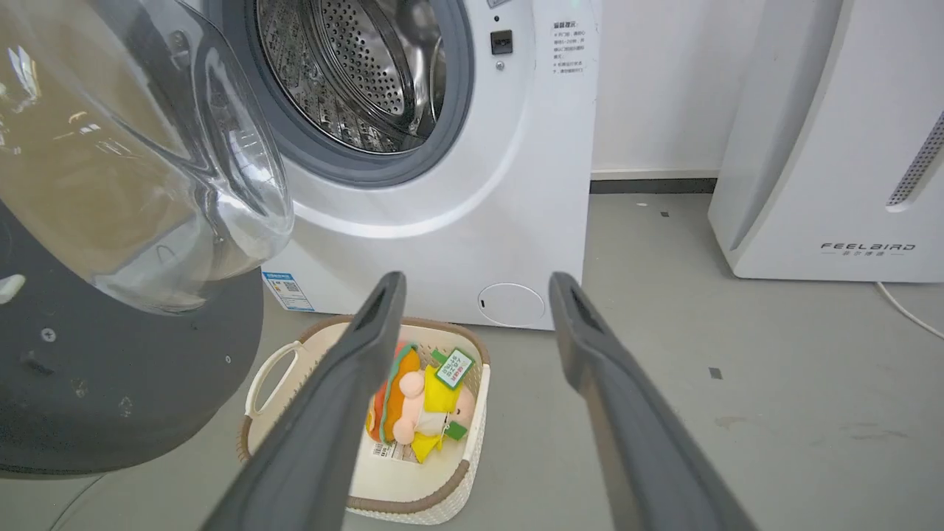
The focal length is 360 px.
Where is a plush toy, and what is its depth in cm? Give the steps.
Position in the image: (437, 406)
Opposite edges: (399, 385), (459, 439)
Apparent size = sqrt((459 - 399)^2 + (439 - 385)^2) = 81 px
True size: about 11.3 cm
Depth = focal length * true size / apparent size = 360 * 11.3 / 81 = 50.2 cm
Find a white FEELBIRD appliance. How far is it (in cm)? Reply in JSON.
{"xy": [827, 209], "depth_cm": 55.8}
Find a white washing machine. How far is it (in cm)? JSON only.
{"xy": [428, 94], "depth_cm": 80.9}
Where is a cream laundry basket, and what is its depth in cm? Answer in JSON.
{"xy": [388, 480], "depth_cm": 51.2}
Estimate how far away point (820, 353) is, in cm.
56.8
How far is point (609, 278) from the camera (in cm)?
77.0
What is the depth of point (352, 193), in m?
0.556
